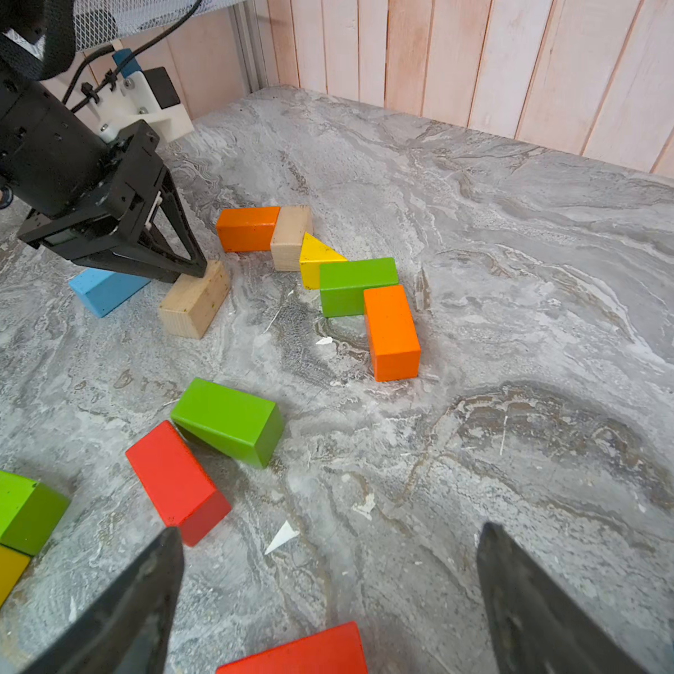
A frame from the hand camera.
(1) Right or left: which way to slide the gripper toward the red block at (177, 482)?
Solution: left
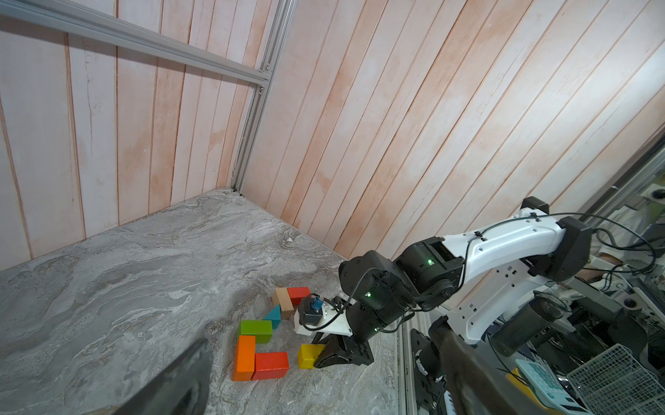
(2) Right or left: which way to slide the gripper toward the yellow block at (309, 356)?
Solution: left
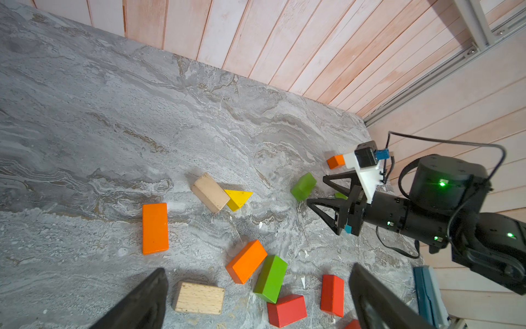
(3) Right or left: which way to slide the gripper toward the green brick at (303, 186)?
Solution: right
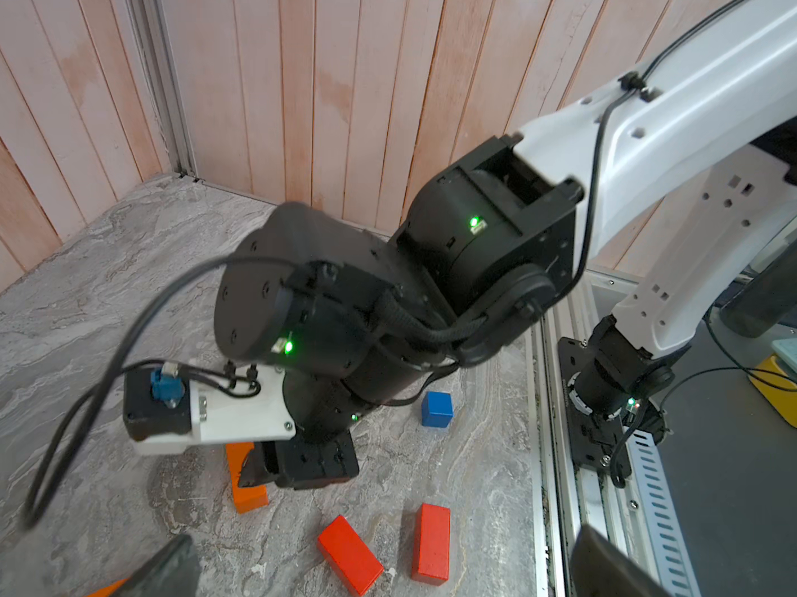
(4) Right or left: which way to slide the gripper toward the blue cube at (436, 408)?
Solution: right
